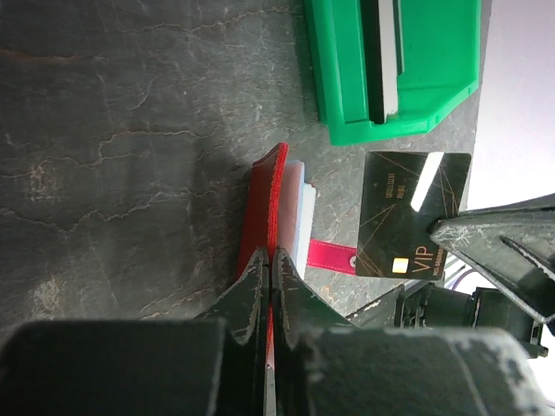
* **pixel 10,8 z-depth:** 12.7 cm
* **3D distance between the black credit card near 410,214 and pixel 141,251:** 14.6 cm
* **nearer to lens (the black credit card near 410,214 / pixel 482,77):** the black credit card near 410,214
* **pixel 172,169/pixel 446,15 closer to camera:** pixel 172,169
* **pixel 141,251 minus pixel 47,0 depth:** 4.3 cm
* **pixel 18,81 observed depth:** 13.1 cm
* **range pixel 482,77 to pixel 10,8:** 80.2 cm
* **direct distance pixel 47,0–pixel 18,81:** 3.3 cm
